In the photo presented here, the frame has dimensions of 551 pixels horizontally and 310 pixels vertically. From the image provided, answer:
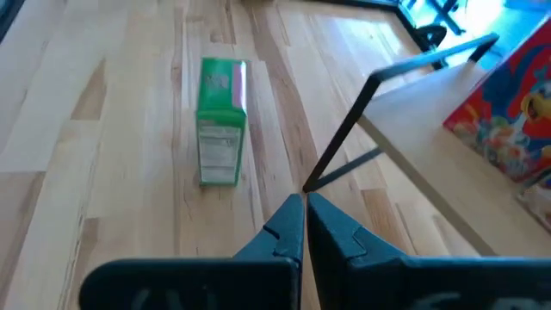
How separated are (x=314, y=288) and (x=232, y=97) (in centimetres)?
20.4

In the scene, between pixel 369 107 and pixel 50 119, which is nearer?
pixel 369 107

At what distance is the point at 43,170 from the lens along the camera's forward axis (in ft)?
0.945

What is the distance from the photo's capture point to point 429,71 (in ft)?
1.889

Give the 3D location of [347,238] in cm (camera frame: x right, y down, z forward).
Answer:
(1.6, 2.0, 6.7)

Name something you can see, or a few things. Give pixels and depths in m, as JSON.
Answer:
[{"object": "shelf", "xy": [431, 147], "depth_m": 0.221}, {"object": "green cereal box", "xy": [222, 120], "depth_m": 0.229}]

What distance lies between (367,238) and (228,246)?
9.59 inches

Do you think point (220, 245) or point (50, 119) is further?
point (50, 119)

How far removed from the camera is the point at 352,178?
37.3cm

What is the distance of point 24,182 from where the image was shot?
0.910ft

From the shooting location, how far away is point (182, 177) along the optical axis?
0.319 meters

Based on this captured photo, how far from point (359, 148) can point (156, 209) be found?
278 millimetres

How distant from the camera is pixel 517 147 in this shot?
20.5 cm

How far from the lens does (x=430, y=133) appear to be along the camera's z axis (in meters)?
0.230

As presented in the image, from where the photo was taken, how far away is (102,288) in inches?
1.42

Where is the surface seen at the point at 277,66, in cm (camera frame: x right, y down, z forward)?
(-0.3, -14.9, 47.0)

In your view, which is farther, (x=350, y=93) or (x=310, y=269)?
(x=350, y=93)

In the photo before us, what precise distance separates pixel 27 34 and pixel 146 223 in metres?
0.341
